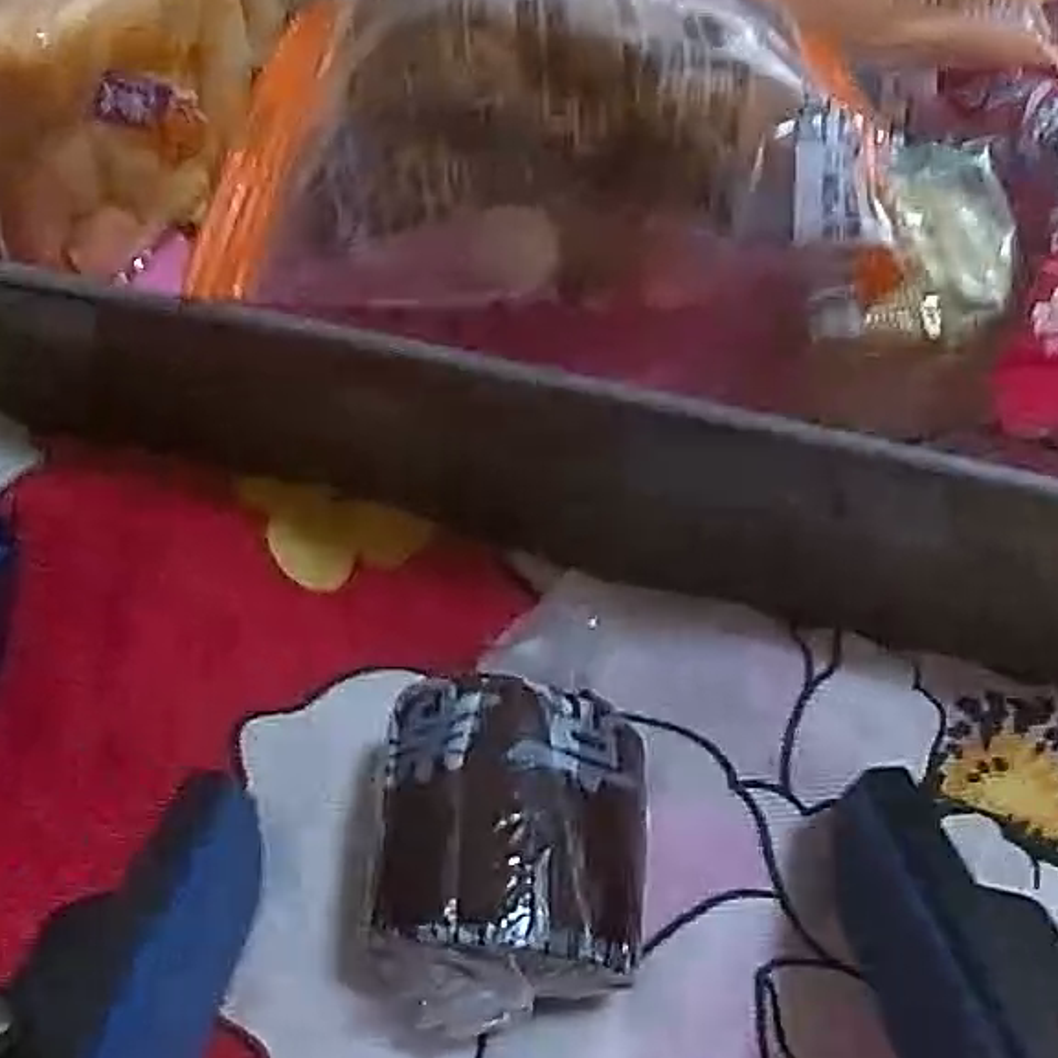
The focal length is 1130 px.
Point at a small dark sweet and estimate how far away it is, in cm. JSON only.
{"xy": [509, 866], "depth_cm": 10.0}
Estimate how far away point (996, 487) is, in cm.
10.6
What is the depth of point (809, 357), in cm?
13.4
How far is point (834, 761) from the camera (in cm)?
12.3
